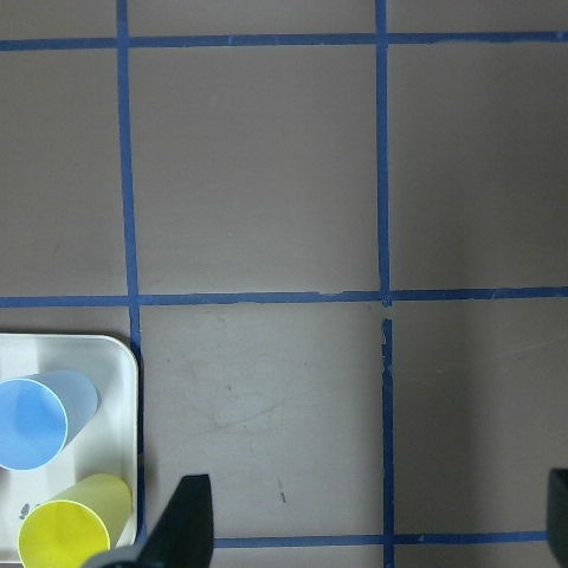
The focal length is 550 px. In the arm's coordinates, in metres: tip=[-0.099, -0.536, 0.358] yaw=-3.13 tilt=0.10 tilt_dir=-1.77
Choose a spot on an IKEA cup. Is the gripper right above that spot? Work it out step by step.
IKEA cup: at (27, 417)
Where the gripper would land: (343, 340)
Error right in the image ≈ -0.284 m
Error up in the image ≈ -0.060 m
Image right, in the arm's axes = (cos(yaw), sin(yaw)) = (cos(-3.13), sin(-3.13)) = (-1.000, -0.012)
Image up, in the arm's axes = (-sin(yaw), cos(yaw)) = (0.012, -1.000)
Move = error right × image right + error up × image up = -0.284 × (-1.000, -0.012) + (-0.060) × (0.012, -1.000) = (0.283, 0.063) m
Target = tip + move = (-0.099, -0.536) + (0.283, 0.063) = (0.184, -0.473) m
Length of the move = √(0.283² + 0.063²) = 0.290 m
Lined up (within 0.02 m)? 0.290 ≥ 0.02, so no
